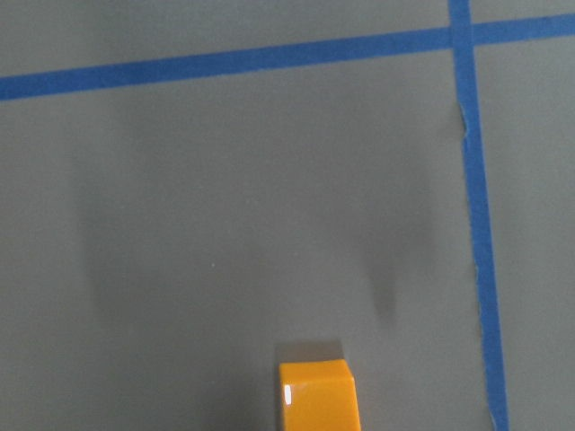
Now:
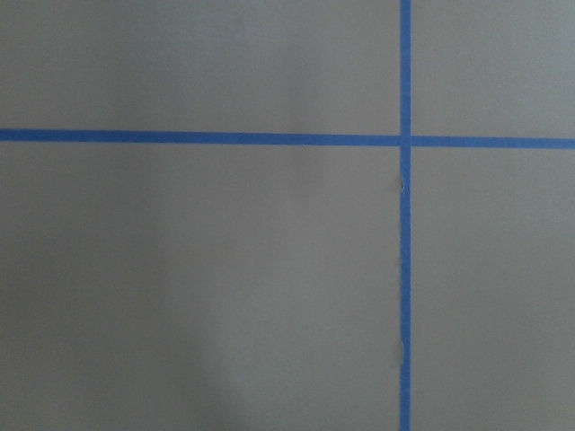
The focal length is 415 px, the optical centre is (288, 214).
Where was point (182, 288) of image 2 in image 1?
[73, 366]
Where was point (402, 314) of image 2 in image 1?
[486, 364]
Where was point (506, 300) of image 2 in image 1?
out of view
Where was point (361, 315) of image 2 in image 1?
[409, 375]
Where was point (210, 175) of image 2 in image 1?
[91, 153]
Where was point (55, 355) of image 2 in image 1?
out of view
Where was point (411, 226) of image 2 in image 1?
[488, 202]
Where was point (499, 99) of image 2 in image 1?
out of view
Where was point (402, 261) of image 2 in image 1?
[478, 269]
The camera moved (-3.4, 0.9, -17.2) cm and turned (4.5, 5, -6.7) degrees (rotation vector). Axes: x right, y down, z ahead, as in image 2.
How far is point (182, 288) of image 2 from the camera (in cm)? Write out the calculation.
Match in image 1: (73, 366)
Lens distortion: small
With the camera's turn undone = (73, 366) rotated by (-4.5, -5, 6.7) degrees = (-3, 383)
Shift in x = -3 - 182 = -185 px
Pixels from centre = -3 - 288 = -291 px
Depth = (focal length · move right - pixels from centre · move ahead) / shift = (415 · (-3.4) - (-291) · (-17.2)) / (-185) = (-1411 - 5005.2) / (-185) = -6416.2 / (-185) = 34.7 cm
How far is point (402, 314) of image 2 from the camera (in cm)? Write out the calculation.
Match in image 1: (486, 364)
Lens distortion: small
With the camera's turn undone = (486, 364) rotated by (-4.5, -5, 6.7) degrees = (429, 416)
Shift in y = 416 - 314 = 102 px
Pixels from centre = 416 - 214 = 202 px
Depth = (focal length · move down - pixels from centre · move ahead) / shift = (415 · 0.9 - 202 · (-17.2)) / 102 = (373.5 - (-3474.4)) / 102 = 3847.9 / 102 = 37.7 cm
